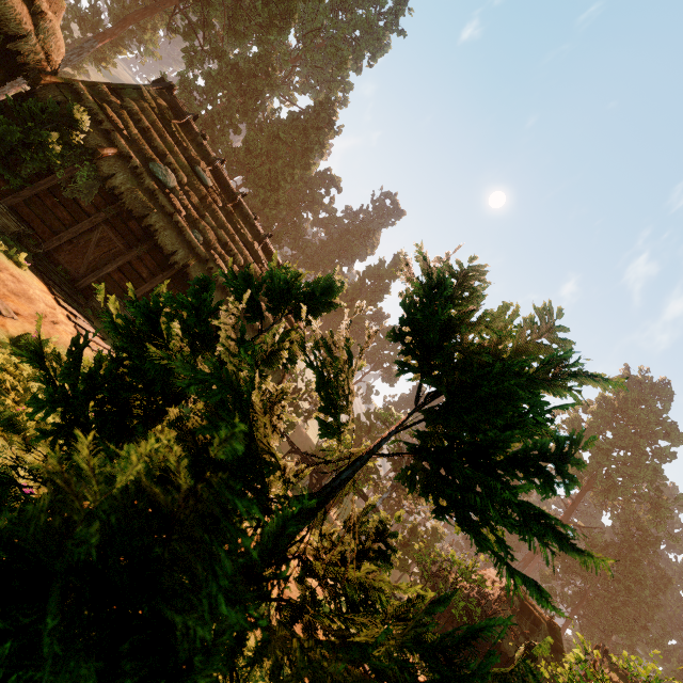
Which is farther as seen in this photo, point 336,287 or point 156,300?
point 336,287

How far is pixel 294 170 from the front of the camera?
40.2 m

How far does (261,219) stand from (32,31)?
3691 cm

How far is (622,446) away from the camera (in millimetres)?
49750

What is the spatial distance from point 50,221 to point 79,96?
4018 millimetres

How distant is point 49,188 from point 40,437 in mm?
12575

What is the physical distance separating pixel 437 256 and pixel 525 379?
55 centimetres

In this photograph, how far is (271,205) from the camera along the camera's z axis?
40688mm

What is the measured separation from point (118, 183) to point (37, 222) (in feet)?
8.75

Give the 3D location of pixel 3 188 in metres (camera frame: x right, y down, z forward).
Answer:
(-9.94, -4.51, 10.05)

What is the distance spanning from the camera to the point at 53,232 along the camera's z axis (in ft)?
35.6

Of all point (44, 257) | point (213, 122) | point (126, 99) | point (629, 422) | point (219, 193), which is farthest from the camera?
point (629, 422)

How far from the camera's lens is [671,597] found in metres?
67.7

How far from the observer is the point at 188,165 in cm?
1405

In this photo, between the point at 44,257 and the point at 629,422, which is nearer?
the point at 44,257

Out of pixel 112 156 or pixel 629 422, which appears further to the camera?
pixel 629 422

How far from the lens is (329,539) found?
4.55 feet

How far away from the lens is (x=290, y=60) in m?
51.9

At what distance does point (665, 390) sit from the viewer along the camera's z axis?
58.3 metres

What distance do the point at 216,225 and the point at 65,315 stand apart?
305 inches

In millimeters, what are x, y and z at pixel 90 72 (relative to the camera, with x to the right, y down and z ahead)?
(-52252, -56023, 71000)

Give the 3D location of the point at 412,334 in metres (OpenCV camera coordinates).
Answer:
(0.23, -0.02, 1.12)

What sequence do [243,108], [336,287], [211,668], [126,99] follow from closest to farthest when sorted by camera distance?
1. [211,668]
2. [336,287]
3. [126,99]
4. [243,108]
